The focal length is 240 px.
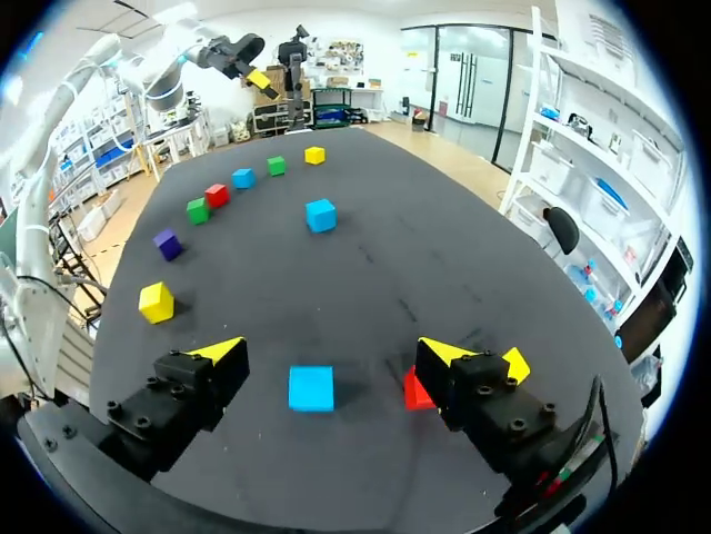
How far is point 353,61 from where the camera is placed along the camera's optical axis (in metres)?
3.277

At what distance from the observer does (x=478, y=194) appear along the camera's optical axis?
204.9 cm

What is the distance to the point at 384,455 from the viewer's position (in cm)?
12.5

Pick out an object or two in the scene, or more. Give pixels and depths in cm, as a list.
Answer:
- blue cube (311,388): 14.1 cm
- yellow cube (514,363): 14.2 cm
- red cube (411,388): 14.8 cm

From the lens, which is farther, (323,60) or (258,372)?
(323,60)

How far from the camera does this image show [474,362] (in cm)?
6.8

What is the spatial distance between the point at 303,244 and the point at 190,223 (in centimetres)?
21.4

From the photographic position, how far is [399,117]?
160.08 inches

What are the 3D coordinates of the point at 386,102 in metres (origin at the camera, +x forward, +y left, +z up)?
(4.054, -0.953, 3.273)

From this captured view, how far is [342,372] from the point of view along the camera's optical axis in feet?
0.582

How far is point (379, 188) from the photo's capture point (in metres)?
0.402

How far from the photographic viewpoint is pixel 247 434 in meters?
0.133

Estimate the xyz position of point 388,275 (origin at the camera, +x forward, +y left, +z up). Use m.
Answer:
(0.255, -0.053, -0.017)

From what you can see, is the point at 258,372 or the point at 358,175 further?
the point at 358,175

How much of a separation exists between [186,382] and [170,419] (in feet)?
0.062

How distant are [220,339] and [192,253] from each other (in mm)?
152

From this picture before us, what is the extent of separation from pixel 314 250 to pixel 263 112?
11.950 feet

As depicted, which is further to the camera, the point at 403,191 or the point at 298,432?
the point at 403,191
